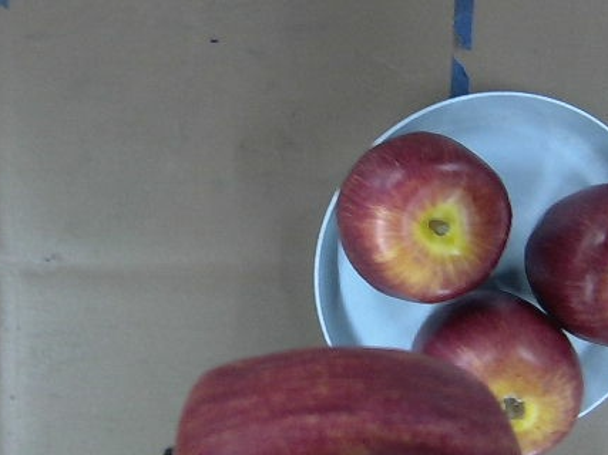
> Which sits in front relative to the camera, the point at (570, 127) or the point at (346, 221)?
The point at (346, 221)
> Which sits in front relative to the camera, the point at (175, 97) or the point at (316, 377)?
The point at (316, 377)
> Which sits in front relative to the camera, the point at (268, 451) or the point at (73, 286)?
The point at (268, 451)
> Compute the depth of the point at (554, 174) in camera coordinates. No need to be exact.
350 millimeters
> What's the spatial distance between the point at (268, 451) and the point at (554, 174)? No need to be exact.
287 millimeters
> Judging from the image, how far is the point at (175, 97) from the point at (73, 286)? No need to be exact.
114 millimeters
